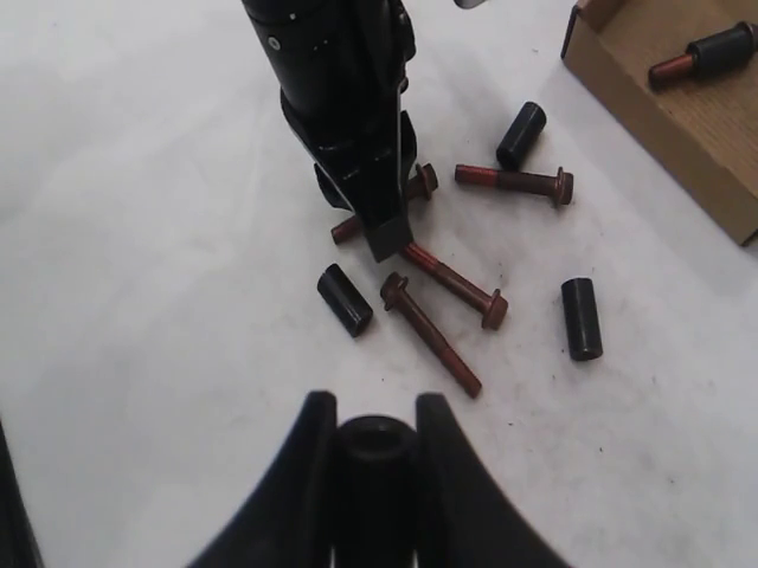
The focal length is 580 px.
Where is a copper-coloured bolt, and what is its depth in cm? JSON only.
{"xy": [557, 188], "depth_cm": 30.5}
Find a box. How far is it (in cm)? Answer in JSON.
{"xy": [699, 127], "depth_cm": 31.8}
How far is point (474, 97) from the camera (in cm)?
34.3
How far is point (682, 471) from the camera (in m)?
0.268
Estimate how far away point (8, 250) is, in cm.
35.3
